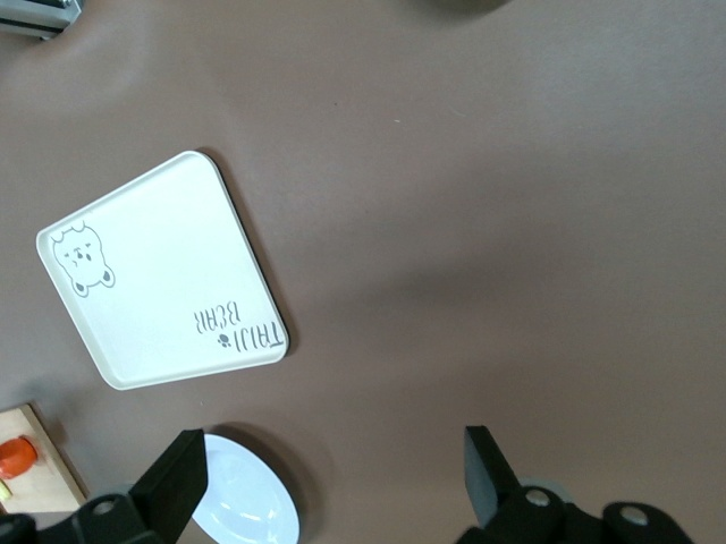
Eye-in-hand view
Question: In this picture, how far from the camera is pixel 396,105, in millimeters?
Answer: Depth: 391 mm.

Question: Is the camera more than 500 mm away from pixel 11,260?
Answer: yes

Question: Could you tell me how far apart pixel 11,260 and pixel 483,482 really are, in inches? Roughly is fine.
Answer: Around 34 in.

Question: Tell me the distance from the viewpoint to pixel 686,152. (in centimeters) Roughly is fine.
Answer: 32 cm or so.

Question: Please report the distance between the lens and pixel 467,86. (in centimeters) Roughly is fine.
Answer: It's about 36 cm away.

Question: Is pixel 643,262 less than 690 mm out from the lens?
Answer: yes

